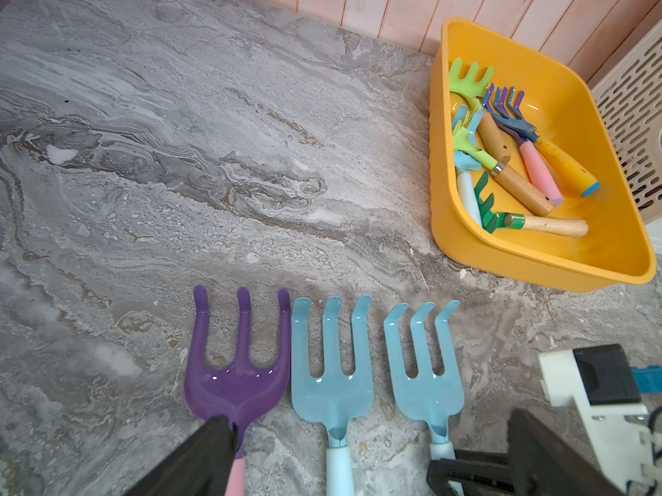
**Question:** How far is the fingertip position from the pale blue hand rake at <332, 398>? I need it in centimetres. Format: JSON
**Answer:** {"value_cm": 13.5}

